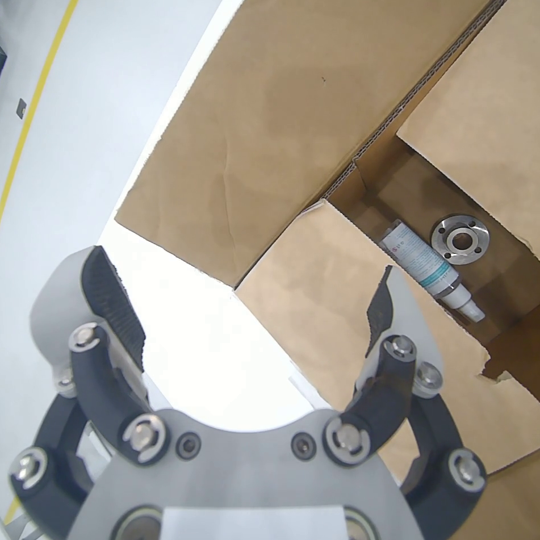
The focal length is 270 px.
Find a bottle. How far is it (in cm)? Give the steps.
Pixel: (404, 246)
Opposite edges: (387, 230), (482, 319)
Size in the image = sqrt((482 - 387)^2 + (319 - 230)^2) = 130 px
Actual size ≈ 15.0 cm
Depth = focal length * actual size / size in the image = 270 * 15.0 / 130 = 31.2 cm
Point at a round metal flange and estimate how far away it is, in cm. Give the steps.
Pixel: (460, 238)
Opposite edges: (442, 220), (480, 258)
Size in the image = sqrt((480 - 442)^2 + (258 - 220)^2) = 54 px
Actual size ≈ 5.9 cm
Depth = focal length * actual size / size in the image = 270 * 5.9 / 54 = 29.5 cm
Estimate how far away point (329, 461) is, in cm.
5.6
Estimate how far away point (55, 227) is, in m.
1.67
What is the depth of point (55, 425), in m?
0.07
